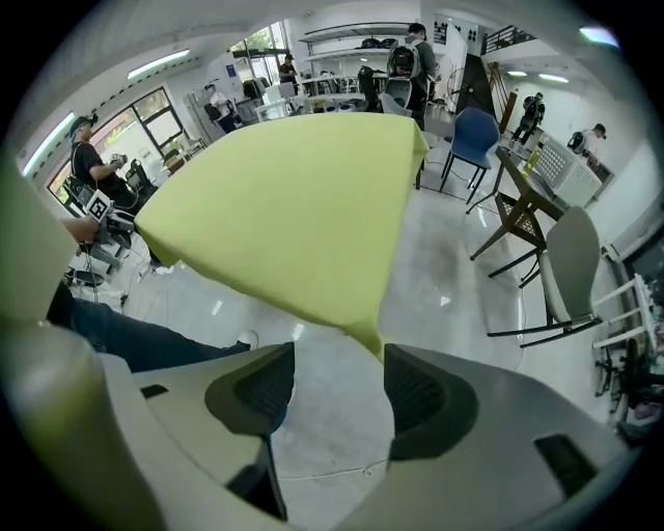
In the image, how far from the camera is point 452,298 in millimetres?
929

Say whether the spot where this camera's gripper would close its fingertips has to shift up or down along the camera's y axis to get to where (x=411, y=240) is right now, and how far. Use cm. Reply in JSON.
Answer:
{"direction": "up", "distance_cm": 27.9}

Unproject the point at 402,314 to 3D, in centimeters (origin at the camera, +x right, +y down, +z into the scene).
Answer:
(42.5, 29.4, 93.0)

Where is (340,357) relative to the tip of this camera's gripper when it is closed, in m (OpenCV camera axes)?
(0.043, 0.472, 0.749)

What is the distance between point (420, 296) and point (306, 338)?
0.792 m

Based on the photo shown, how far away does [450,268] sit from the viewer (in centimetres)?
103.3

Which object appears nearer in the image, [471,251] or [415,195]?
[471,251]

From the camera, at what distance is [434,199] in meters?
1.388

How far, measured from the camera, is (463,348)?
767 millimetres

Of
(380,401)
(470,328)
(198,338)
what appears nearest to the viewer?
(380,401)

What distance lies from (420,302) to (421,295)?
0.052 meters

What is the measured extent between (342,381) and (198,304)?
4.351 ft

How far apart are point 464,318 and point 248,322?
1.487 meters

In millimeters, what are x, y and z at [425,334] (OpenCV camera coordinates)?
(563, 410, 853)

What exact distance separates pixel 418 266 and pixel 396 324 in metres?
0.459

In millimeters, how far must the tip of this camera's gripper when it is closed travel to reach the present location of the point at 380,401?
958

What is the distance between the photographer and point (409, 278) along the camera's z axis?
40.81 inches

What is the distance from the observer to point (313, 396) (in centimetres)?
76.0

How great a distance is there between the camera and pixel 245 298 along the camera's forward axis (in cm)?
109.8

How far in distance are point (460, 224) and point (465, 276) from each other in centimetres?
55.4

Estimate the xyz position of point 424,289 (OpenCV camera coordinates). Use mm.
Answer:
(615, 148, 985)

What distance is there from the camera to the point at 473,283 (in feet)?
3.120

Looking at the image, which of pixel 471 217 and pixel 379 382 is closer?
pixel 379 382

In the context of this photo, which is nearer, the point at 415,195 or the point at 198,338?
the point at 198,338

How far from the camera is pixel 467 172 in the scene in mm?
1624

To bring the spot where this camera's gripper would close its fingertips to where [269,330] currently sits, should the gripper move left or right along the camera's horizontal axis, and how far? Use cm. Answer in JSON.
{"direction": "left", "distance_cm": 42.8}

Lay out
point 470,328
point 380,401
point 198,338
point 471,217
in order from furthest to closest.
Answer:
1. point 471,217
2. point 198,338
3. point 470,328
4. point 380,401
